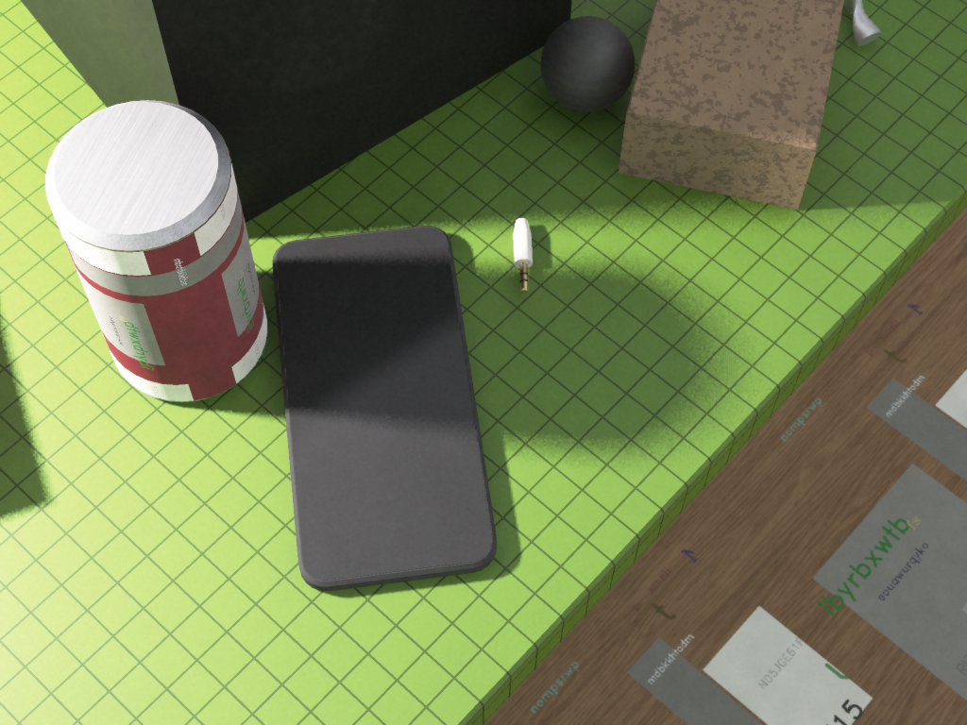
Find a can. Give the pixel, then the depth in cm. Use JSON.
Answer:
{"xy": [161, 247], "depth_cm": 54.1}

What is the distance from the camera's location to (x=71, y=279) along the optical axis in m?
0.672

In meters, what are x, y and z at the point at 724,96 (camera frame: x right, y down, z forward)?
(0.103, -0.114, 0.666)

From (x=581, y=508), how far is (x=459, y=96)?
214mm

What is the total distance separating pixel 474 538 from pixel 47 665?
0.169 m

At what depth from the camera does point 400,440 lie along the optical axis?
2.056ft

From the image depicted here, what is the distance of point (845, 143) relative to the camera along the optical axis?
71.1 cm

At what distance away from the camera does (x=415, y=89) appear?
0.695 m

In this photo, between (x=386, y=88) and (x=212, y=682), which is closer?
(x=212, y=682)

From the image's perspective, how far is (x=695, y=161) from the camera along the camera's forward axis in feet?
2.231

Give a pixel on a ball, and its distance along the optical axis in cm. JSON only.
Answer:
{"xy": [587, 63], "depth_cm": 68.4}

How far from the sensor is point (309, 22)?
612 mm

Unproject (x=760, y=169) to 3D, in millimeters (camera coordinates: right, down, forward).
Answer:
(120, -84, 673)

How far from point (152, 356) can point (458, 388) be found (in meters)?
0.124

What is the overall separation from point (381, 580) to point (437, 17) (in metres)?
0.242

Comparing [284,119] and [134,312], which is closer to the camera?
[134,312]

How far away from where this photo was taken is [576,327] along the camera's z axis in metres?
0.662

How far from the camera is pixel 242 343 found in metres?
0.624

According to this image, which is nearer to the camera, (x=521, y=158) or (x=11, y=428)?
(x=11, y=428)
